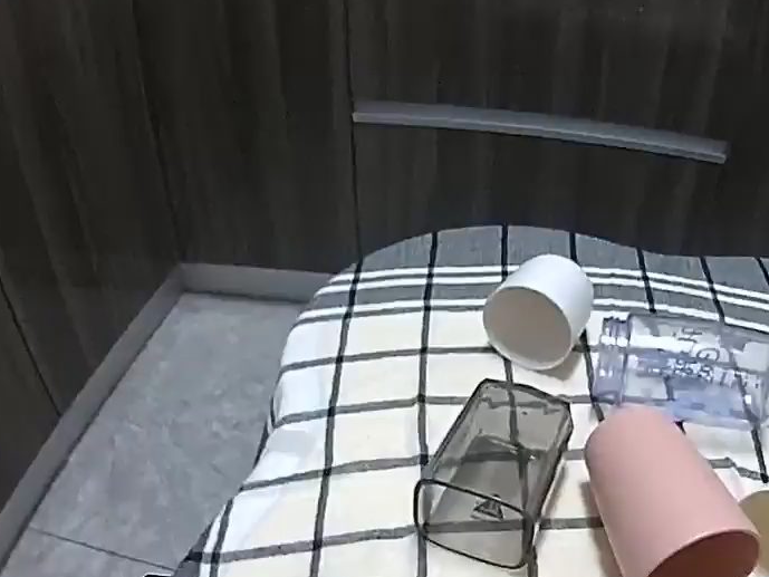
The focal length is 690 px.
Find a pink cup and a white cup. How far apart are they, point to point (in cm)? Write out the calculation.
Pink cup: pixel (703, 534), depth ≈ 31.3 cm
White cup: pixel (536, 317), depth ≈ 47.5 cm
Difference across the image ≈ 13.7 cm
Depth difference = 47.5 - 31.3 = 16.2 cm
Distance = √(difference across the image² + depth difference²) = √(13.7² + 16.2²) = 21.2 cm
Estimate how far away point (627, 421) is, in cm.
38.9
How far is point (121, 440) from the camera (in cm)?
107.9
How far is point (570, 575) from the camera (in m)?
0.376
